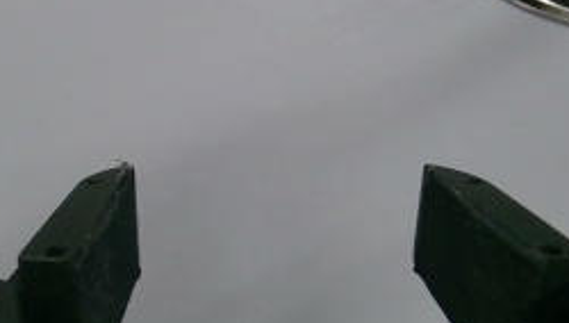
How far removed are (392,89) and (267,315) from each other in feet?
0.40

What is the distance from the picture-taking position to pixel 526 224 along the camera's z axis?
0.256ft

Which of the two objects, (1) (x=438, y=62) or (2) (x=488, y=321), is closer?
(2) (x=488, y=321)

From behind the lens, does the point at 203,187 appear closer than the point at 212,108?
Yes

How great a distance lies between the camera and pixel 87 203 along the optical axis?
80mm

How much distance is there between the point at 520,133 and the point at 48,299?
202 millimetres

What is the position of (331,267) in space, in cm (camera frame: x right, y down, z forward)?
(1.5, 3.6, 17.1)

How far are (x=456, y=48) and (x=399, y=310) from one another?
5.58 inches

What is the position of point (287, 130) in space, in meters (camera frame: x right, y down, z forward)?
(0.001, -0.013, 0.211)

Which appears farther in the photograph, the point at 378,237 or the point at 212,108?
the point at 212,108

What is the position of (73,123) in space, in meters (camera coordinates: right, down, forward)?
(-0.092, -0.017, 0.208)

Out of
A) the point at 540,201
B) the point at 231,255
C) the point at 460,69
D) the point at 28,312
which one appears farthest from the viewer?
the point at 460,69

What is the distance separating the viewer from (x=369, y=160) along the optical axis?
0.20m

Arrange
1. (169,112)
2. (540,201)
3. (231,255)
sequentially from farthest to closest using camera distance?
(169,112)
(540,201)
(231,255)

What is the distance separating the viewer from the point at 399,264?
0.17m

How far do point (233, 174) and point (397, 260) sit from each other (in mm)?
69

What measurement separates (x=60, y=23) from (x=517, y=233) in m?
0.25

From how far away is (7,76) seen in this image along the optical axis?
0.23m

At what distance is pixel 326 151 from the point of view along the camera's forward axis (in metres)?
0.20

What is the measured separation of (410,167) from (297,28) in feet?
0.32

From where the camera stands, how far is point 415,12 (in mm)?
268

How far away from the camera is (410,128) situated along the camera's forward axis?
21.5 cm

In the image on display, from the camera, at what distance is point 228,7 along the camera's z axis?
0.872 ft
